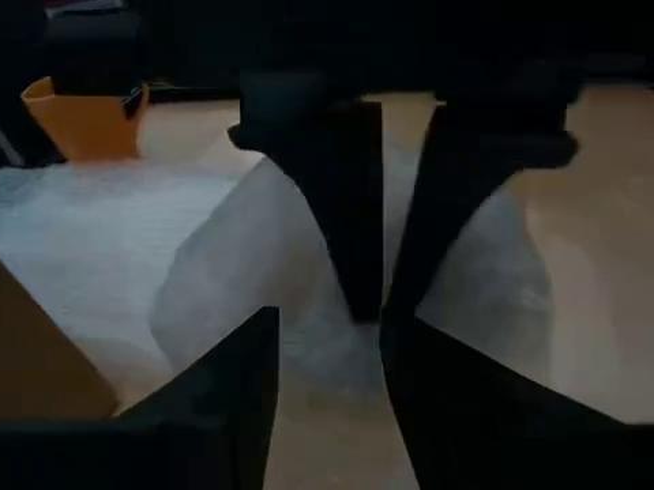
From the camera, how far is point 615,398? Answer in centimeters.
Approx. 22.3 cm.
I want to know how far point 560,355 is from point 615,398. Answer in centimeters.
Approx. 2.9 cm.
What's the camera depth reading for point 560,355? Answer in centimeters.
Approx. 24.3 cm.
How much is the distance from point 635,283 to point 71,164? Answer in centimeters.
Approx. 47.6 cm.
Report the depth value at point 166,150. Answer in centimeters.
Approx. 47.3 cm.
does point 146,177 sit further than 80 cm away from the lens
Nope.
